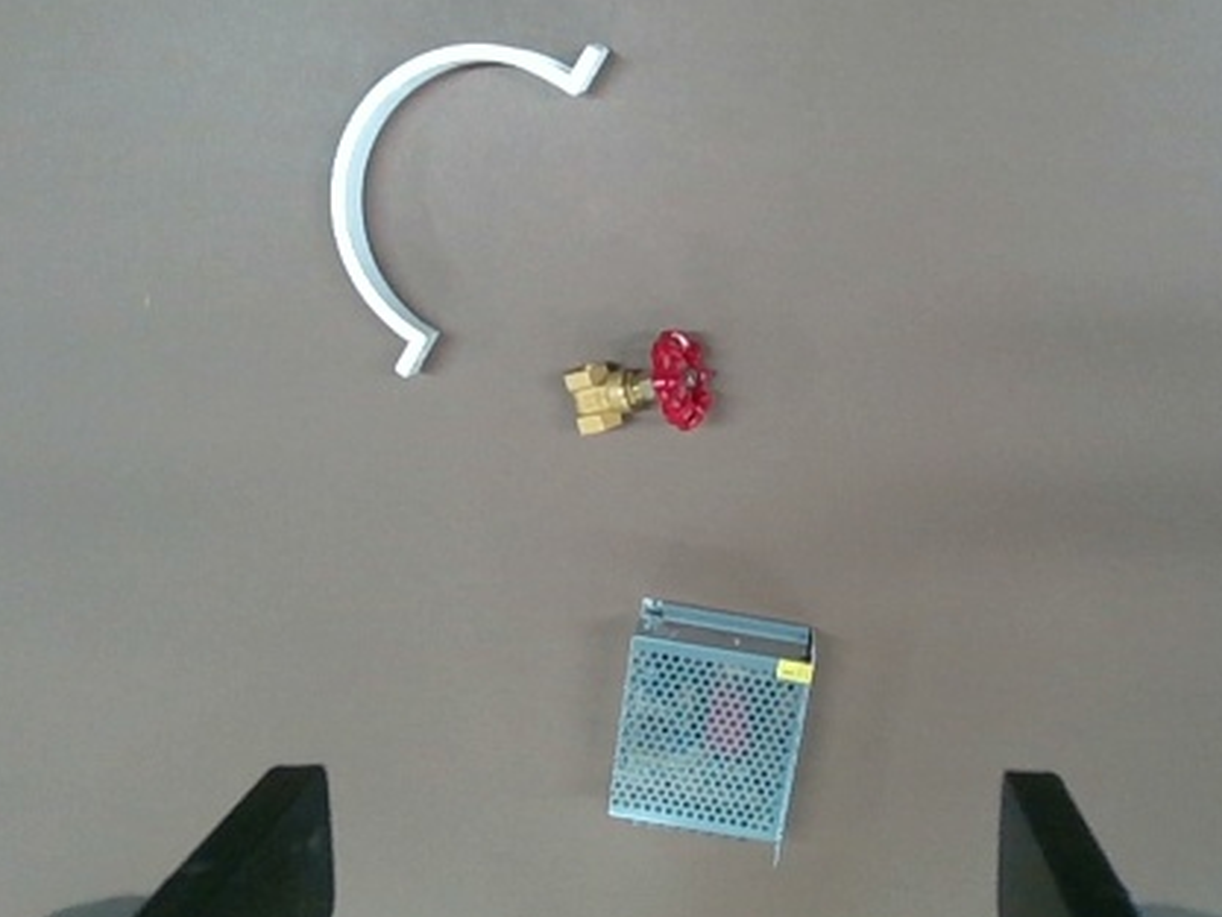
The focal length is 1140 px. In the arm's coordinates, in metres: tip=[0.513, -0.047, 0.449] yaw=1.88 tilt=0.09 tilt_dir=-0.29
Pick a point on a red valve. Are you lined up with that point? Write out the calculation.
Red valve: at (684, 379)
Spot straight below the gripper: (761, 381)
Error right in the image ≈ -0.036 m
Error up in the image ≈ 0.007 m
Image right, in the arm's axes = (cos(yaw), sin(yaw)) = (cos(1.88), sin(1.88)) = (-0.304, 0.953)
Image up, in the arm's axes = (-sin(yaw), cos(yaw)) = (-0.953, -0.304)
Move = error right × image right + error up × image up = -0.036 × (-0.304, 0.953) + 0.007 × (-0.953, -0.304) = (0.004, -0.036) m
Goal = tip + move = (0.513, -0.047) + (0.004, -0.036) = (0.517, -0.083) m
Length of the move = √(0.004² + (-0.036)²) = 0.036 m
Lined up (within 0.02 m)? 0.036 ≥ 0.02, so no
